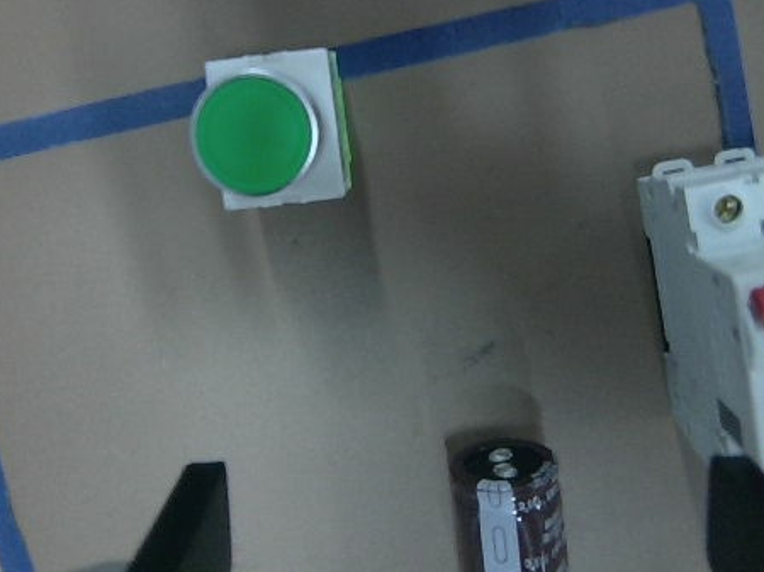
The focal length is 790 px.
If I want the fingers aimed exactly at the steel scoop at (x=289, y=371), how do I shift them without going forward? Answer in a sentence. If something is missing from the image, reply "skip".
skip
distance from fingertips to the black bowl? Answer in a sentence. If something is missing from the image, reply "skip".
skip
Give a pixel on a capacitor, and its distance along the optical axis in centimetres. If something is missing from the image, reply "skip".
(x=511, y=520), 21.2 centimeters
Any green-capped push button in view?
Yes
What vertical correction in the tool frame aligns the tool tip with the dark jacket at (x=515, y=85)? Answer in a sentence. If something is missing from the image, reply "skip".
skip
